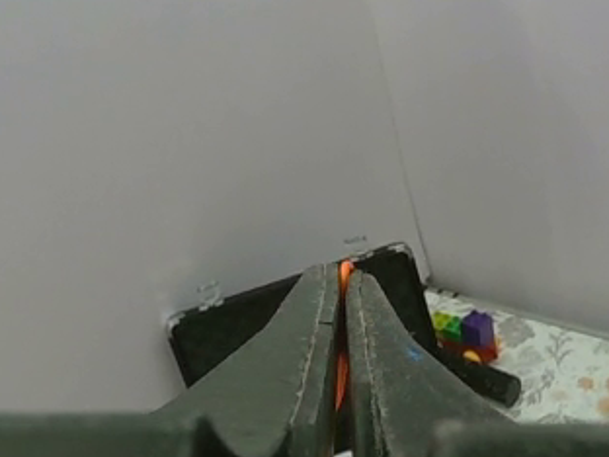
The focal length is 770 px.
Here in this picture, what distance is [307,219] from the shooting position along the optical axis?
1.037 metres

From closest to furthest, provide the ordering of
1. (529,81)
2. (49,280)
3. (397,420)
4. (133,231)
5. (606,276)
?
(397,420) < (49,280) < (133,231) < (529,81) < (606,276)

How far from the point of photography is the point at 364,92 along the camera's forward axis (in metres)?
1.067

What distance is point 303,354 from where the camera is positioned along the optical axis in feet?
0.335

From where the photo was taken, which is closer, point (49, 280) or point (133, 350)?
point (49, 280)

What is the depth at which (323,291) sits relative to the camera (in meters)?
0.128

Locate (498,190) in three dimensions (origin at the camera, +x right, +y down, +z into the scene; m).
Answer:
(0.274, -0.054, 1.063)

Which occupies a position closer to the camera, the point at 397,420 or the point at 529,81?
the point at 397,420

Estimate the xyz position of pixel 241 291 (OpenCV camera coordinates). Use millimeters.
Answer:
(-73, 73, 908)

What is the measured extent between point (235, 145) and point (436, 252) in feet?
1.430

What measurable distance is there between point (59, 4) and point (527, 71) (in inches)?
21.56

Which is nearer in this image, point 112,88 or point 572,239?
point 112,88

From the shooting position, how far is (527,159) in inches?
39.36

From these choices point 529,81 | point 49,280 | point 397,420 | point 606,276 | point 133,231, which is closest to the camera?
point 397,420

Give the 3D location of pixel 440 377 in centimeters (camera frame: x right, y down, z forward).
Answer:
(1.6, 1.8, 9.2)

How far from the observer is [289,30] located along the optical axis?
94.7 cm

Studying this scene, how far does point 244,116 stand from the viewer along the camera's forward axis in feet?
3.038

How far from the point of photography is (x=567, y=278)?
1.061 meters

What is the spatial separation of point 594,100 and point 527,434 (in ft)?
3.052

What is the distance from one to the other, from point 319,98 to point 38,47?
15.21 inches

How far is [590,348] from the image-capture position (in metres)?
1.005

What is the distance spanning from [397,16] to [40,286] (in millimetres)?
571

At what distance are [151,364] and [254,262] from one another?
0.182 meters
